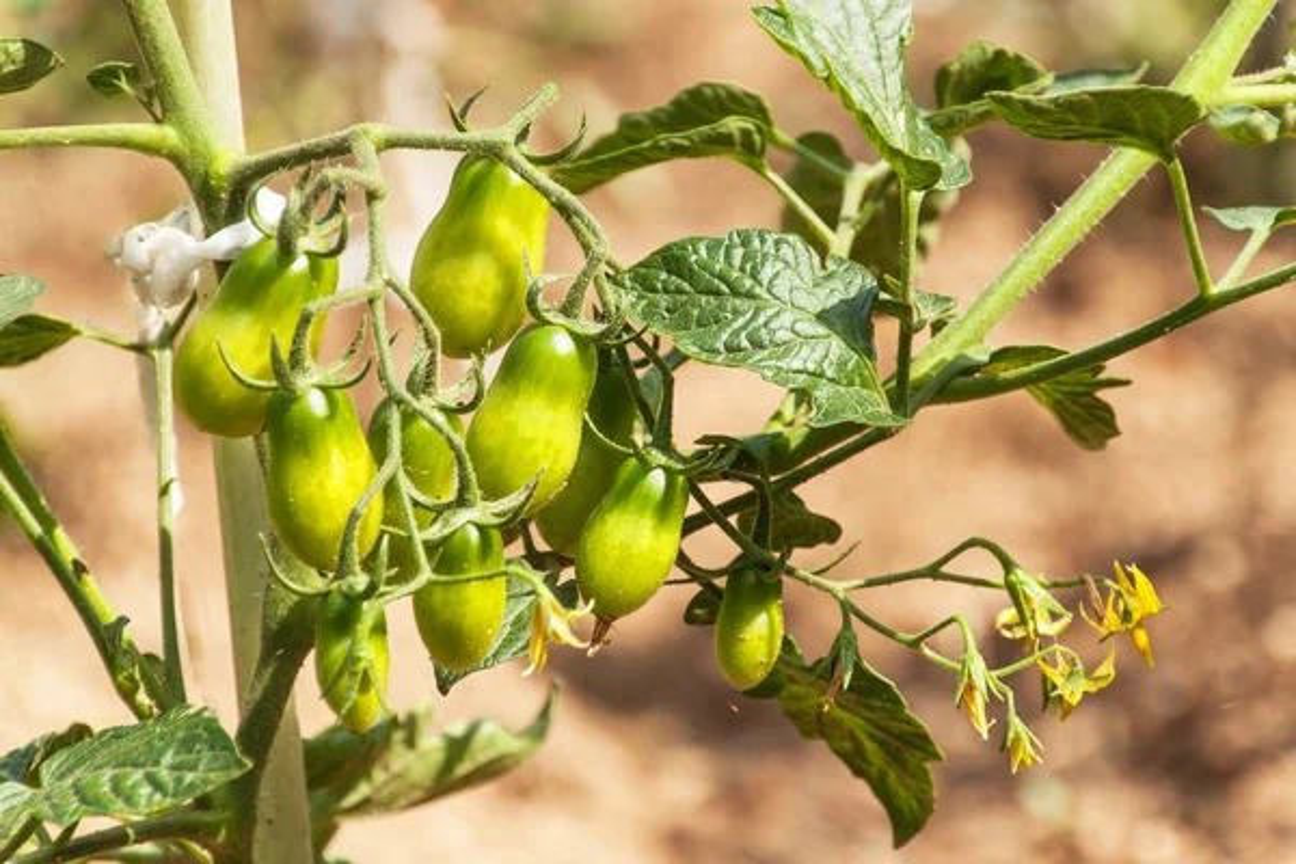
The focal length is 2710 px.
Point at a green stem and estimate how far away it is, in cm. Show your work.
Pixel: (169, 515)
Edges: (165, 346), (182, 700)
Apparent span = sqrt((182 - 165)**2 + (700 - 346)**2) = 354 px
Physical span ~ 9.0 cm
Depth = focal length * physical span / apparent span = 2710 * 9.0 / 354 = 68.9 cm
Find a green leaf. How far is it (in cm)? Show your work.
Pixel: (767, 316)
Edges: (644, 260), (901, 420)
Apparent span = sqrt((901 - 644)**2 + (420 - 260)**2) = 303 px
Physical span ~ 6.4 cm
Depth = focal length * physical span / apparent span = 2710 * 6.4 / 303 = 57.2 cm
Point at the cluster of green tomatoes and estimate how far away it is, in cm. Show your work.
Pixel: (504, 446)
Edges: (219, 290), (772, 666)
Apparent span = sqrt((772 - 219)**2 + (666 - 290)**2) = 669 px
Physical span ~ 13.7 cm
Depth = focal length * physical span / apparent span = 2710 * 13.7 / 669 = 55.5 cm
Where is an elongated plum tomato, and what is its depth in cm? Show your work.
Pixel: (480, 255)
Edges: (461, 357), (500, 163)
Apparent span = sqrt((500 - 461)**2 + (357 - 163)**2) = 198 px
Physical span ~ 4.1 cm
Depth = focal length * physical span / apparent span = 2710 * 4.1 / 198 = 56.1 cm
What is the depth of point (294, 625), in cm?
61.7
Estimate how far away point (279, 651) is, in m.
0.621
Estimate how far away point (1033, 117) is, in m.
0.551
